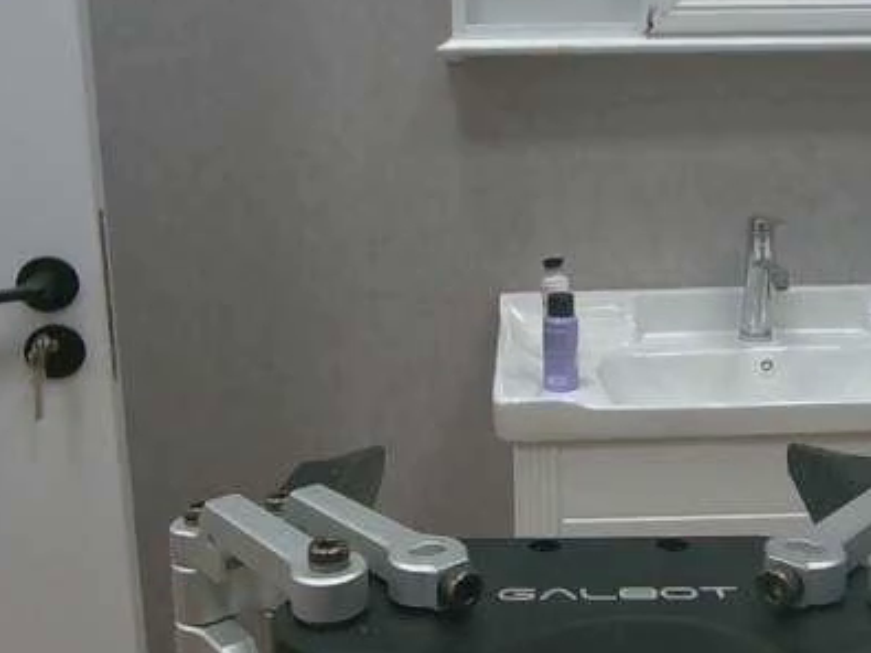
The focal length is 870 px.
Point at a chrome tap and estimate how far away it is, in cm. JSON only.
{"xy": [768, 279], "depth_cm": 128.1}
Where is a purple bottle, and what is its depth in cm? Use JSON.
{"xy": [563, 327], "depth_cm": 104.5}
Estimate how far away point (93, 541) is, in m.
0.83
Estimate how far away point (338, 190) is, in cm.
131.0
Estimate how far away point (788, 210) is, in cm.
134.9
